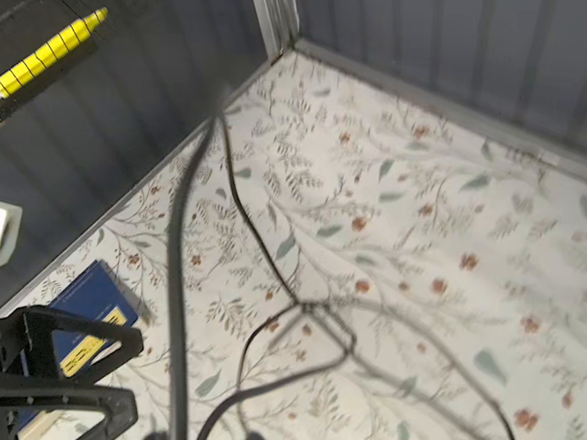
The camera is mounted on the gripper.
What is the true 3D distance from the surface at (185,140) to the surface at (83,201)? Measure in centimetres. Number only.
19.4

Which of the surface at (185,140) and the surface at (286,175) is the camera farther from?
surface at (185,140)

Which one is less deep in the scene, the surface at (500,417) or the surface at (83,201)?
surface at (500,417)

How far off is the surface at (474,118) from whoever took this picture? Measure in centimetres. Number only.
62.2

Give me the depth of the surface at (212,7). Measure in centimetres. Number only.
67.1

